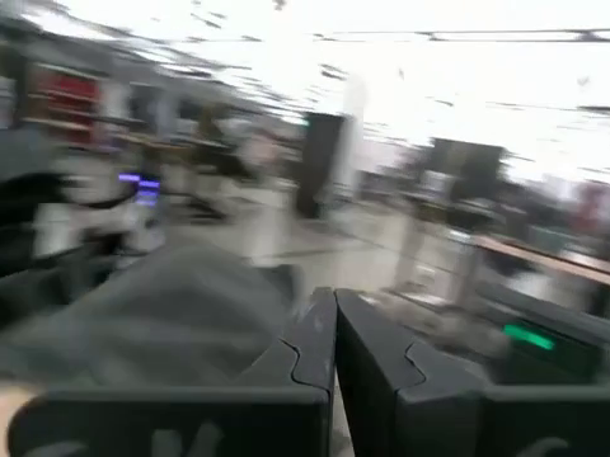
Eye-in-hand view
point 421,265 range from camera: 12.5 feet
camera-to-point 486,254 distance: 9.9 feet
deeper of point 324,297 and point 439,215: point 439,215
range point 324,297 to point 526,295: 10.5 feet
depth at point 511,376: 8.3 feet
